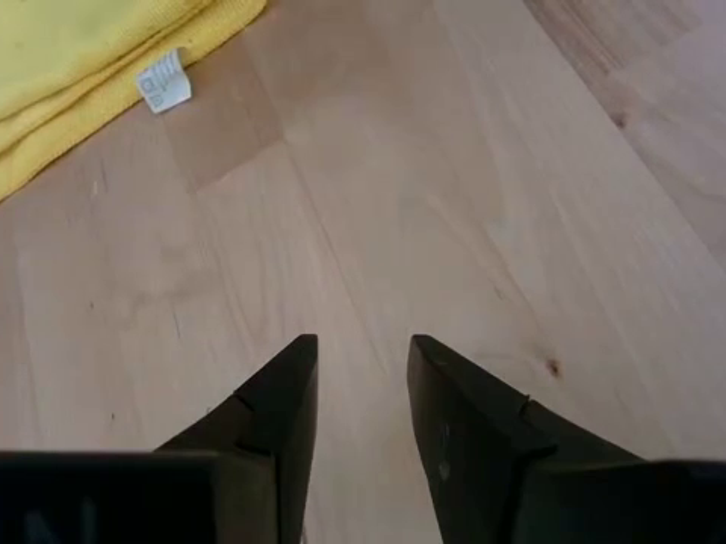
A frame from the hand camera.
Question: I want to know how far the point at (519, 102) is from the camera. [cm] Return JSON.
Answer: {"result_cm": 16.5}

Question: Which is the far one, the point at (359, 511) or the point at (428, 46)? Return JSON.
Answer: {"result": "point at (428, 46)"}

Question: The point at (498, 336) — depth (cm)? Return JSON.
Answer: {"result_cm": 14.9}

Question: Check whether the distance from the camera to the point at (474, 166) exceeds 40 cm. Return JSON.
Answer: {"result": false}

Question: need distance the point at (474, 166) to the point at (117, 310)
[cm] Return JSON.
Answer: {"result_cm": 14.9}

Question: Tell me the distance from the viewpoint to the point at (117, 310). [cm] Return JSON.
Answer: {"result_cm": 19.3}

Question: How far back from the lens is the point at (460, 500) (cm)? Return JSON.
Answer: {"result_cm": 7.7}

